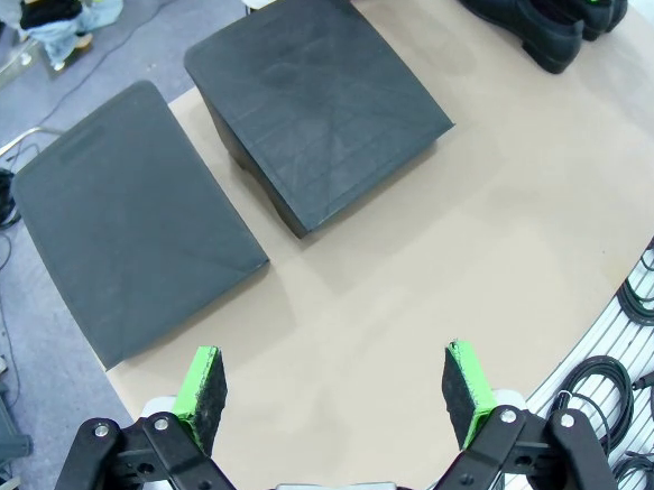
Who's farther from the camera here, point 52,345 or point 576,122?
point 52,345
Estimate depth: point 18,267.
roughly 1.362 metres
From where the camera stands, is point 90,377 or point 413,324 closer?
point 413,324
Tell me the distance from the camera to point 552,265.
roughly 0.459 metres
